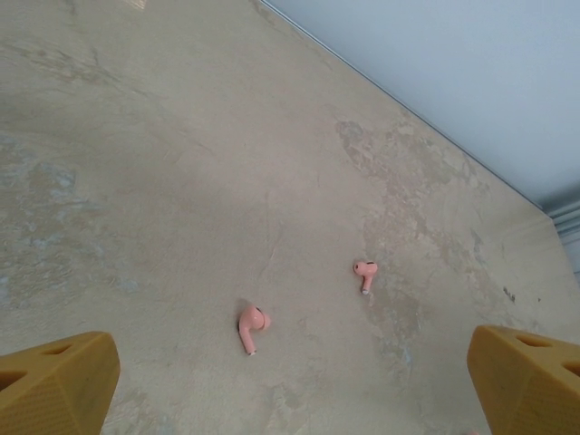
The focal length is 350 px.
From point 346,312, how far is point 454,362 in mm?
157

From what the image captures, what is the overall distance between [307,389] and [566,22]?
65.7cm

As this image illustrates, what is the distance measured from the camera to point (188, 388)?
214 mm

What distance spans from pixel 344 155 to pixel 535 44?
16.73 inches

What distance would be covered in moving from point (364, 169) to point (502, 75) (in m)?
0.40

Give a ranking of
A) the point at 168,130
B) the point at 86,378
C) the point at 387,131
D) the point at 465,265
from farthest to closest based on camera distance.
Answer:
1. the point at 387,131
2. the point at 465,265
3. the point at 168,130
4. the point at 86,378

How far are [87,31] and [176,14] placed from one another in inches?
4.04

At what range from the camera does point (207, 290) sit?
248 millimetres

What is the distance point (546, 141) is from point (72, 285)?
0.88m

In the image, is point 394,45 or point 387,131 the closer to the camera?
point 387,131

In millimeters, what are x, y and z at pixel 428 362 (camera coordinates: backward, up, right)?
(-351, -147, 142)

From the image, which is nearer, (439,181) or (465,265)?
(465,265)

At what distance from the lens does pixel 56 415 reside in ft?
0.23

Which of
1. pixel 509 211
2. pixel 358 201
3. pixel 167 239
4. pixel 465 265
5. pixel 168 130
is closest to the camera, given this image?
pixel 167 239

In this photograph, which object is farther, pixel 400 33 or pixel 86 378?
pixel 400 33

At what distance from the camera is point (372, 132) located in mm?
481

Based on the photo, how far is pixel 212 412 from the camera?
216 mm

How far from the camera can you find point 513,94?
0.65m

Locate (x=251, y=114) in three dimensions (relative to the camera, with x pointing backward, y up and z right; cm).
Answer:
(-35.4, 10.1, -3.5)

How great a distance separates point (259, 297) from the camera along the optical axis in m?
0.27

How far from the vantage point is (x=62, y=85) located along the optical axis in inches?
9.82

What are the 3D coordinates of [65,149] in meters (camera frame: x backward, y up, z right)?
(-0.232, 0.043, -0.146)

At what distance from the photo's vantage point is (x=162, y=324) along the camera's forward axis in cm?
22.1
